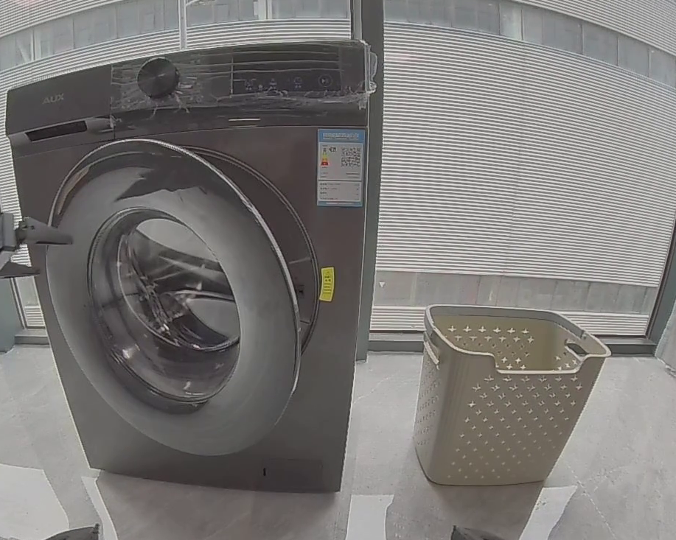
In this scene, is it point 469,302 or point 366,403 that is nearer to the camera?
point 366,403

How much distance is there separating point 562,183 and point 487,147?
0.340 metres

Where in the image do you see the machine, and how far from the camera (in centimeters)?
(292, 218), 57.1 centimeters

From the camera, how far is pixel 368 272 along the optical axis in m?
1.277

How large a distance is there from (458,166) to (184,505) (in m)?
1.297

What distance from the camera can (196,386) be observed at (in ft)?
2.060

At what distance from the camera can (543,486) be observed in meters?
0.787

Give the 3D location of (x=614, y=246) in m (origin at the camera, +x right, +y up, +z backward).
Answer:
(1.156, 0.135, -1.476)

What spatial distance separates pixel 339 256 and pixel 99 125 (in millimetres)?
419

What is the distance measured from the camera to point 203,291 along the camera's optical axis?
62.0 cm

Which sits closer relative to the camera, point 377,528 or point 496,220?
point 377,528

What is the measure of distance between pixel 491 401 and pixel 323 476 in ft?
1.205

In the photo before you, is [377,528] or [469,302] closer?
[377,528]

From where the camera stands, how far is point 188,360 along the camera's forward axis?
2.110 ft

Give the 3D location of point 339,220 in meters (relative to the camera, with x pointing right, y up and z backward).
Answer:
(0.003, 0.073, -0.576)

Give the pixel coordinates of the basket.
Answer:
[509, 395]

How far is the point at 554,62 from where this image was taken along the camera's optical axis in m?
1.236

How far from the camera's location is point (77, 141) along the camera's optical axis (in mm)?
508

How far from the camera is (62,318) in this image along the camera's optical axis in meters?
0.568
